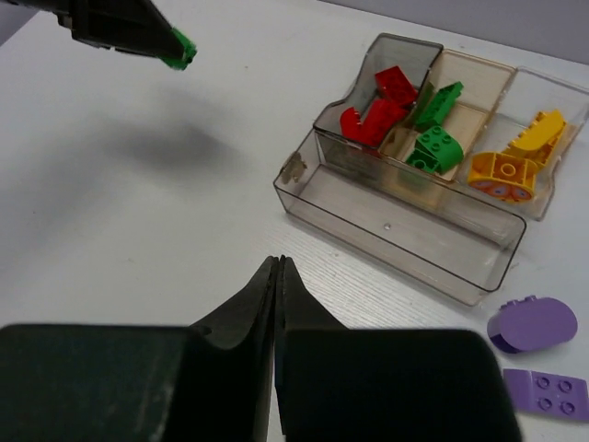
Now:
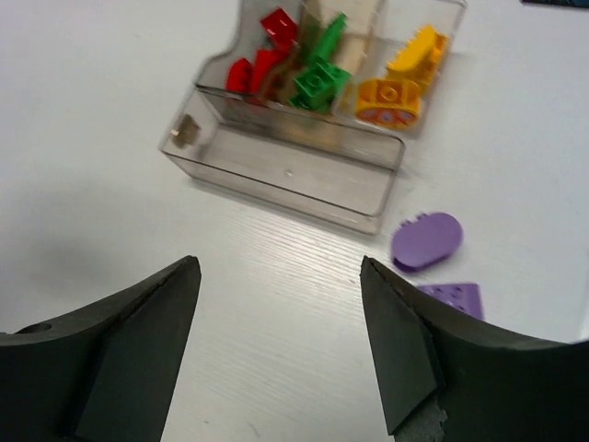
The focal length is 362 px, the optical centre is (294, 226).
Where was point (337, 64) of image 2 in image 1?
[445, 130]
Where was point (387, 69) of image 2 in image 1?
[510, 145]
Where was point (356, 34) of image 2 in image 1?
[470, 104]
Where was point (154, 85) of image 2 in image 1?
[257, 116]
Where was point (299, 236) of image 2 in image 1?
[392, 292]
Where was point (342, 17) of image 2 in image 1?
[459, 86]
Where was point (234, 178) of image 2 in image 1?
[330, 221]
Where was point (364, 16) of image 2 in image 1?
[486, 90]
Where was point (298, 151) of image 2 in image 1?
[399, 207]
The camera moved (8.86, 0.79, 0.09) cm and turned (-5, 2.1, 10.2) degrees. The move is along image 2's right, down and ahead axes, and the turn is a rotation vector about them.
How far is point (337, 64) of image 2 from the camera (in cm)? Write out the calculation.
In image 1: (445, 130)
Lens distortion: small
Without the rotation = (445, 130) rotated by (5, -2.1, -10.2) degrees = (412, 72)
Disparity in x = 412 - 337 = 75 px
Pixels from centre = 412 - 294 = 118 px
Depth = (focal length * move right - pixels from centre * move ahead) / disparity = (362 * 8.86 - 118 * 0.09) / 75 = (3207.32 - 10.62) / 75 = 3196.7 / 75 = 42.6 cm
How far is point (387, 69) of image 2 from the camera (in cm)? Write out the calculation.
In image 1: (510, 145)
Lens distortion: small
Without the rotation = (510, 145) rotated by (5, -2.1, -10.2) degrees = (478, 77)
Disparity in x = 478 - 387 = 91 px
Pixels from centre = 478 - 294 = 184 px
Depth = (focal length * move right - pixels from centre * move ahead) / disparity = (362 * 8.86 - 184 * 0.09) / 91 = (3207.32 - 16.56) / 91 = 3190.76 / 91 = 35.1 cm
